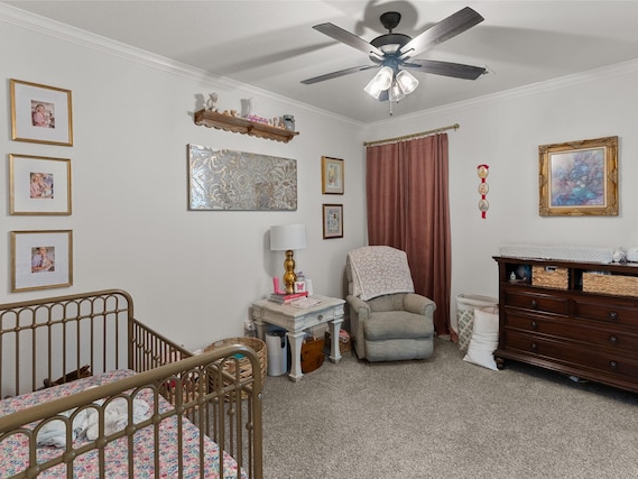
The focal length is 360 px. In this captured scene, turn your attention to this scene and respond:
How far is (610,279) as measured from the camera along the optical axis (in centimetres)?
260

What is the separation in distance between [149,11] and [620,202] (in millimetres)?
3725

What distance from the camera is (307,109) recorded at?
3.90m

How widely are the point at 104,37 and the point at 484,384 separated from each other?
12.4 ft

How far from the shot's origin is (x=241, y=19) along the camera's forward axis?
7.34 feet

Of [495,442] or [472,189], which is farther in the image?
[472,189]

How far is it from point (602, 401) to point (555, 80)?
2.67 meters

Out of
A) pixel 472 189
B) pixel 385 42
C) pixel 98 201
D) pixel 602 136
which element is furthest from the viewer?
pixel 472 189

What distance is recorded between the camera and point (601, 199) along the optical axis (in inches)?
118

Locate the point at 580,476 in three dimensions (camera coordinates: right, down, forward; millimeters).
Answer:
(1380, 1250, 1863)

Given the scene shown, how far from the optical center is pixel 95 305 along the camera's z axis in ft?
8.37

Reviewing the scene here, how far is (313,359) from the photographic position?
3247 millimetres

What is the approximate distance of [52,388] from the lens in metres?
1.96

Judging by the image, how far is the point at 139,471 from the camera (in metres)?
1.32

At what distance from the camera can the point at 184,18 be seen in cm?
223

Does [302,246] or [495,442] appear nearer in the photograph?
[495,442]

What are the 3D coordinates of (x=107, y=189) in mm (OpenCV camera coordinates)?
(-1469, -350, 2550)

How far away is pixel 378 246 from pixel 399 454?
2.47 m

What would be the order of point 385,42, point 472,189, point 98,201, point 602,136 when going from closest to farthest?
1. point 385,42
2. point 98,201
3. point 602,136
4. point 472,189

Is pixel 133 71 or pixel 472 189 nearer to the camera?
pixel 133 71

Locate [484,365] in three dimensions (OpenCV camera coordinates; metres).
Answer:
(1.50, 1.13, 3.21)

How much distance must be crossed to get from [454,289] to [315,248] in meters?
1.61

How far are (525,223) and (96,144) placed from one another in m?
3.67
